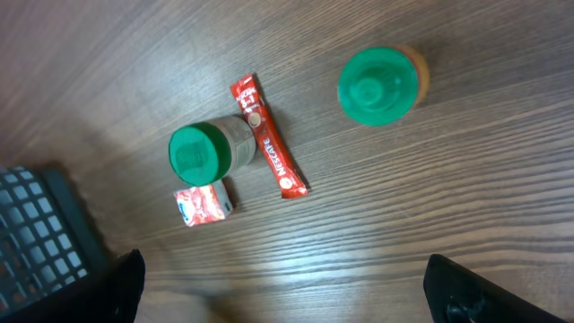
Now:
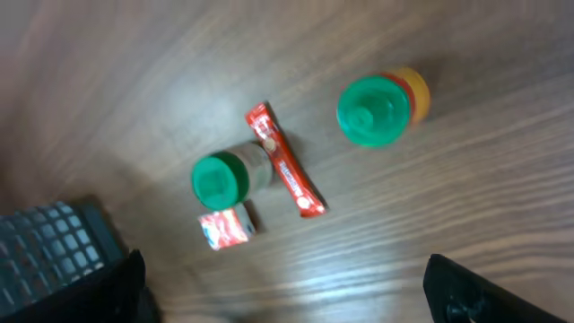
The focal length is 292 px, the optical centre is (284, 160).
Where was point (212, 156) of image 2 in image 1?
[192, 127]
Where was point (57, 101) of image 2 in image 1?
[17, 54]
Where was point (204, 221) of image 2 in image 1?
[180, 196]
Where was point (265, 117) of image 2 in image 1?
[251, 91]
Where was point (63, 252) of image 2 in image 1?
[21, 221]
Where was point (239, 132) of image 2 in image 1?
[223, 103]
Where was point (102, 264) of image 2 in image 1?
[66, 235]
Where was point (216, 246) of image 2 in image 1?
[191, 222]
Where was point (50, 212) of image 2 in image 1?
[8, 177]
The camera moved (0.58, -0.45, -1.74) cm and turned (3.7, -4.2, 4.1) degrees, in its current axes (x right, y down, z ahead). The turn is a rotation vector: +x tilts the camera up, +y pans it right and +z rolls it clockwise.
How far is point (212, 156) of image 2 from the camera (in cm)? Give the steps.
In image 1: (192, 127)
Lens distortion: small
With the camera's turn undone = (192, 127) rotated by (-3.7, 4.2, -4.1) degrees = (214, 152)
Shift in y = 152 - 156 = -4 px, too small to triangulate
Estimated depth: about 31.4 cm
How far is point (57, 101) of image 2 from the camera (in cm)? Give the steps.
In image 1: (17, 54)
Lens distortion: small
With the camera's turn undone = (17, 54) rotated by (-3.7, 4.2, -4.1) degrees = (53, 97)
Shift in x = 53 - 57 = -4 px, too small to triangulate
Estimated depth: about 56.3 cm
